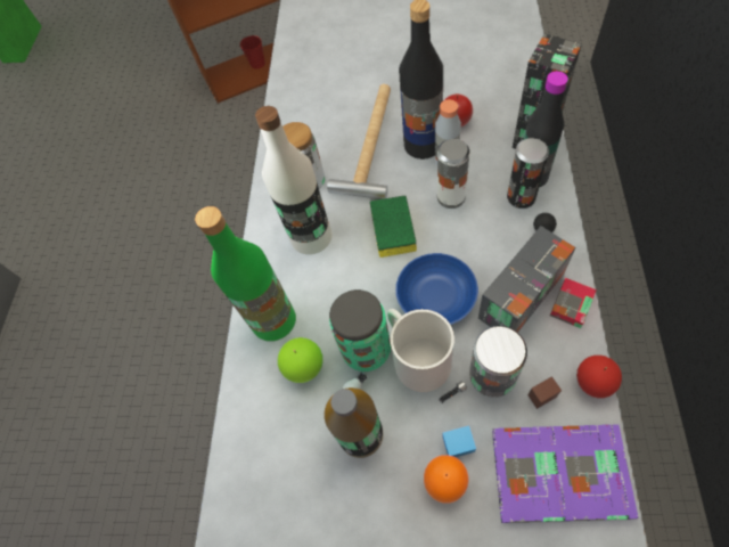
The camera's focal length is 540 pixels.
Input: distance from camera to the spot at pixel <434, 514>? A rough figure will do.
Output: ~744mm
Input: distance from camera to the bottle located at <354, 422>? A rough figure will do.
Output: ~667mm
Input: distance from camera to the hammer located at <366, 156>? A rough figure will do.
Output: ~1034mm
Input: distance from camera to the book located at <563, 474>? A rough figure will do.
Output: ~735mm
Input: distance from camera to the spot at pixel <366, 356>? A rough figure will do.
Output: ~790mm
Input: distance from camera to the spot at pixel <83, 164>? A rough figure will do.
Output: ~1968mm
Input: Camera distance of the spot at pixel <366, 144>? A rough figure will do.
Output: ~1049mm
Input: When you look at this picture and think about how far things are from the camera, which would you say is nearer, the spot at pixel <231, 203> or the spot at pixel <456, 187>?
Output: the spot at pixel <456, 187>
